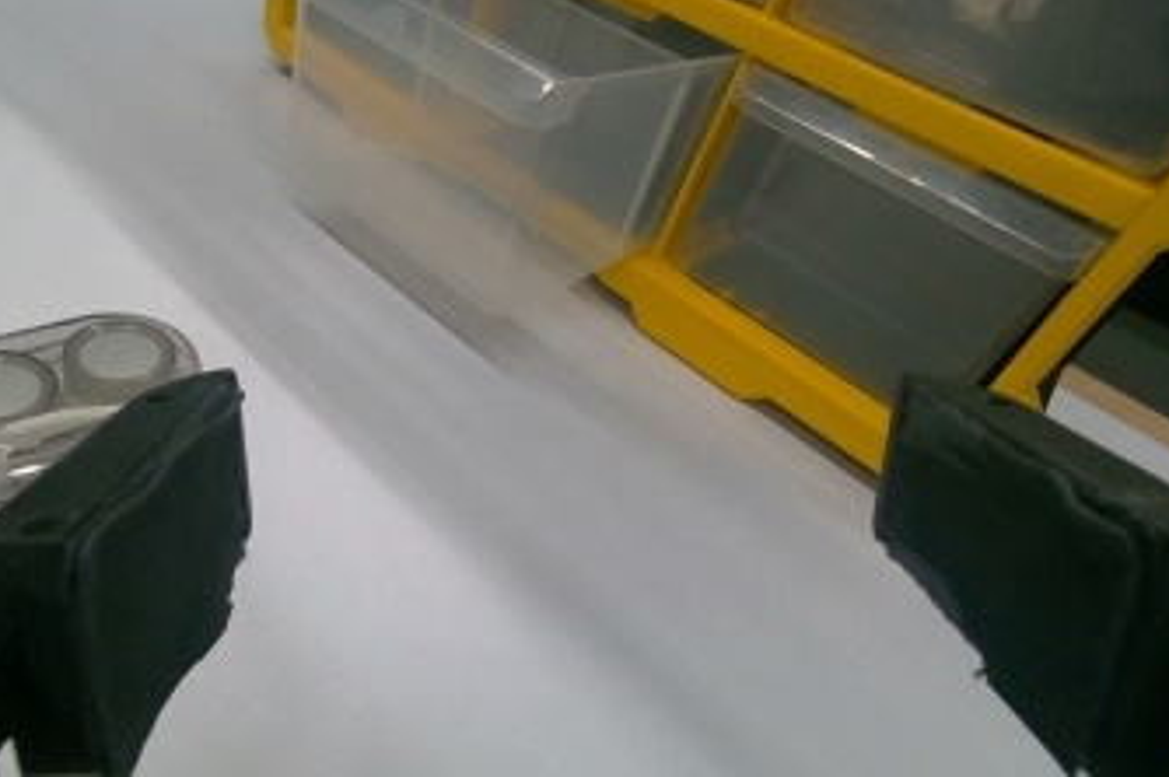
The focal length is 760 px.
Question: Which side of the frame, right or left, holds the drawer at x=887, y=253?
1. right
2. left
Answer: 1

Question: Mirror this picture across its horizontal midline: is the drawer at x=887, y=253 now left or right of centre?
1. left
2. right
Answer: 2

